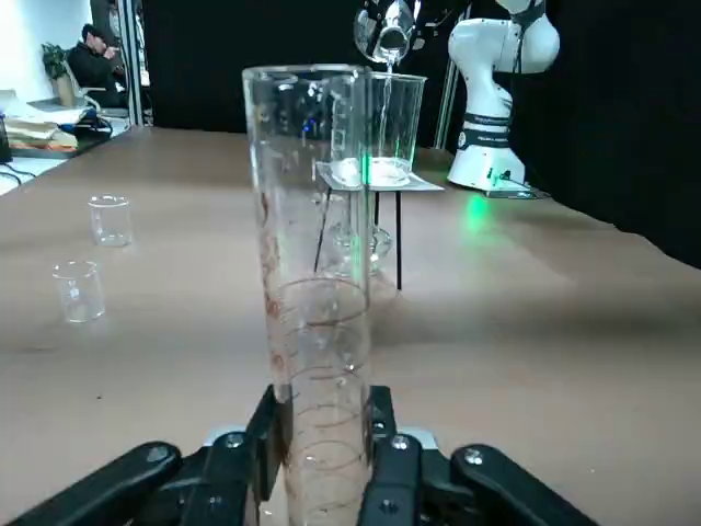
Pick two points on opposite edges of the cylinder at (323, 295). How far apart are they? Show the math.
Actual span ≈ 3.0 cm
Edge pixels: (264, 296), (368, 295)
Span in the image = √((368 - 264)² + (296 - 295)²) = 104 px
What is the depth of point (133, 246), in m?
0.576
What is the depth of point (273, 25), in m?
1.428
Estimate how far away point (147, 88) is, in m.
1.456
